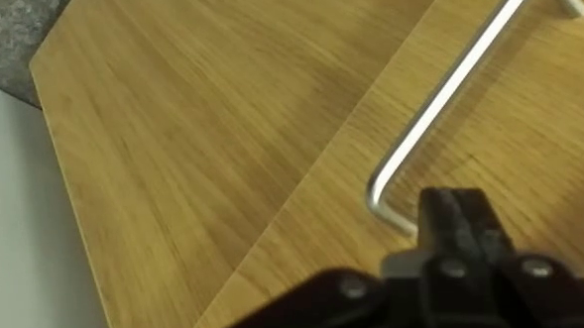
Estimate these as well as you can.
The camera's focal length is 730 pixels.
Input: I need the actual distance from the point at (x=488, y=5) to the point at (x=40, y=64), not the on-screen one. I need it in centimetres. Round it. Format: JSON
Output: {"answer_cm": 60}
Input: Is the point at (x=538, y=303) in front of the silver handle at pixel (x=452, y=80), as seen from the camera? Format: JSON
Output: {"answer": true}
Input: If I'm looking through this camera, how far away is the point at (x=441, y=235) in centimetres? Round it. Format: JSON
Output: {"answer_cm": 14}
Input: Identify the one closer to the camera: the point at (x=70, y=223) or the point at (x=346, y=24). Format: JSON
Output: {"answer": "point at (x=346, y=24)"}
